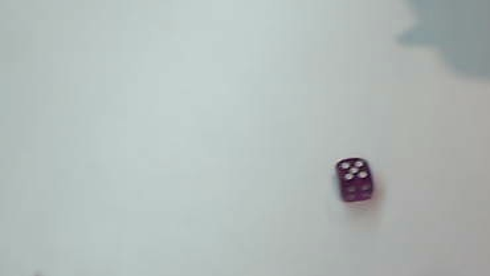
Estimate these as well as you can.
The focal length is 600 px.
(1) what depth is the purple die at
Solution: 8.7 inches
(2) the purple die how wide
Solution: 0.5 inches
